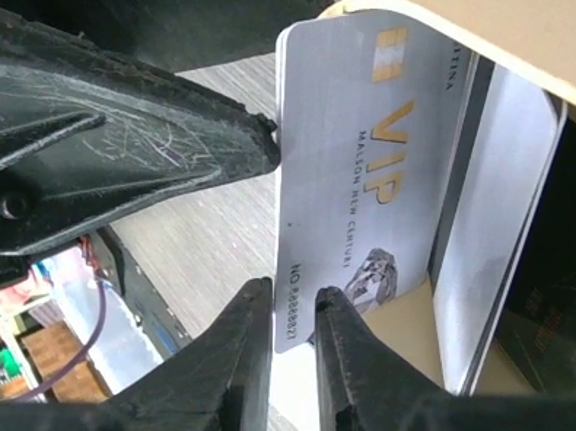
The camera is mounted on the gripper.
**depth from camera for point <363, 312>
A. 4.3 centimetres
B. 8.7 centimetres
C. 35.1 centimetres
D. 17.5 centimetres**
D

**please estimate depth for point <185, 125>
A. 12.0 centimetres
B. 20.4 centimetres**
A

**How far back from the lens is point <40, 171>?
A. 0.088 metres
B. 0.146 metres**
B

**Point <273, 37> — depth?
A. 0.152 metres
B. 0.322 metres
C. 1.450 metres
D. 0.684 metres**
A

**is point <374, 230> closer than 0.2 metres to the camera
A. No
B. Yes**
B

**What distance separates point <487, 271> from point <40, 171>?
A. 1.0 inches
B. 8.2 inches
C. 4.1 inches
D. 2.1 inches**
C

